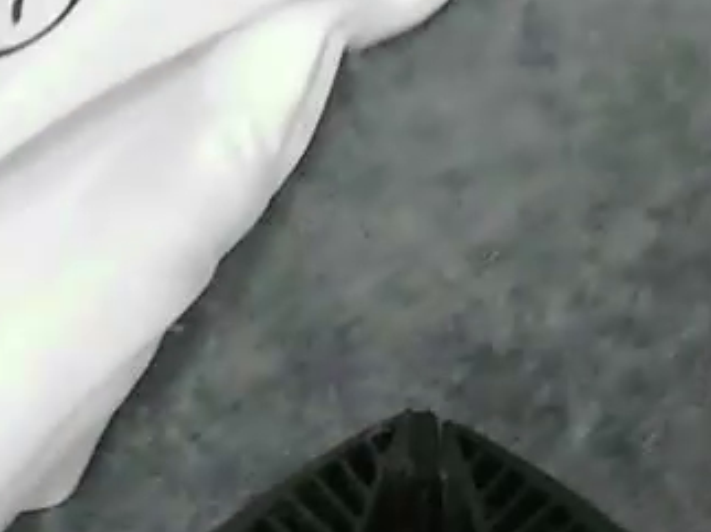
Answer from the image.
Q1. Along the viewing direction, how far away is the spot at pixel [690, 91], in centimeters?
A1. About 17.9 cm from the camera.

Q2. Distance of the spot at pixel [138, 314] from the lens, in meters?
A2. Somewhere near 0.170 m.

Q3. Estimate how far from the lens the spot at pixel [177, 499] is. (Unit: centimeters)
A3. About 16.0 cm.

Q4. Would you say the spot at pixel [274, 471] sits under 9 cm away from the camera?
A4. No.

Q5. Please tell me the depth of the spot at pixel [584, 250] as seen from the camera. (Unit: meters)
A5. It's 0.170 m away.

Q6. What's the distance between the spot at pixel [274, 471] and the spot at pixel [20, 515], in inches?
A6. Approximately 1.5 in.

